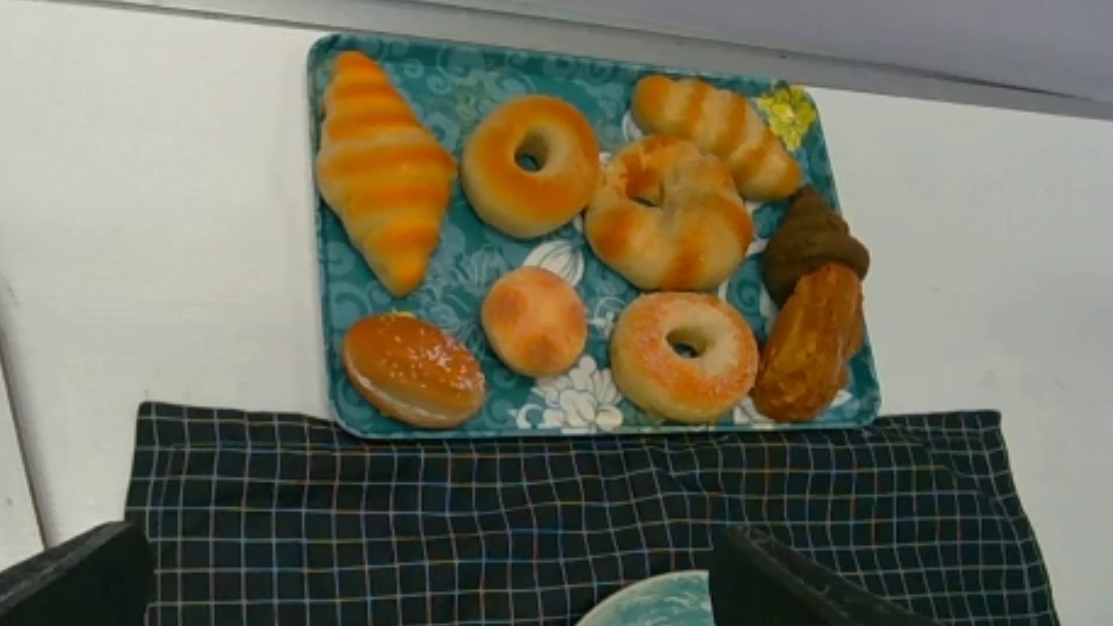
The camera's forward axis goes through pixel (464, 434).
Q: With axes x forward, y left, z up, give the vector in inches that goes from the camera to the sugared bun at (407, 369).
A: (20.4, 1.2, 1.4)
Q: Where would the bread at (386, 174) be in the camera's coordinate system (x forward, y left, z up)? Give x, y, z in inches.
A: (21.4, 1.8, 5.8)
